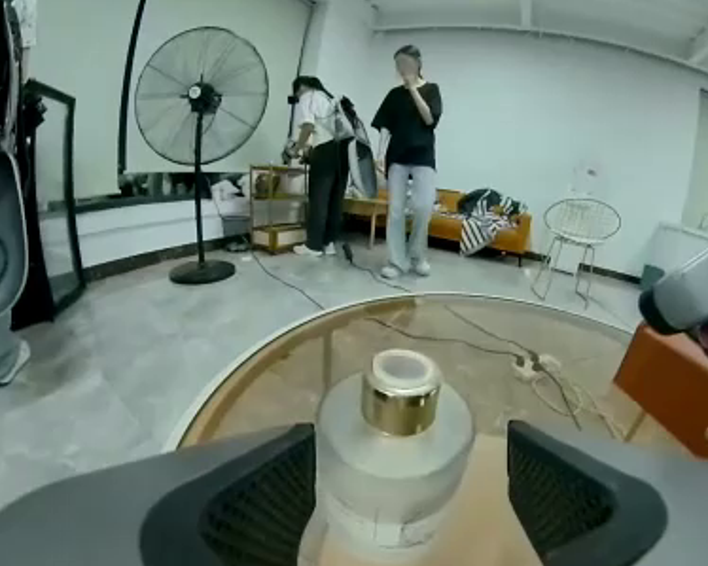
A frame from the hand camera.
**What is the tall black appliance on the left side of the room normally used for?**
Circulating air for cooling

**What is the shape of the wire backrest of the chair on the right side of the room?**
Rounded

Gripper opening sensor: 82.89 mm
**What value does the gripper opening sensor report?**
82.89 mm

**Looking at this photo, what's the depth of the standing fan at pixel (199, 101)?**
4.6 ft.

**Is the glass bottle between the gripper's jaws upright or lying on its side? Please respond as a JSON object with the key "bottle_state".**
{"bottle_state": "upright"}

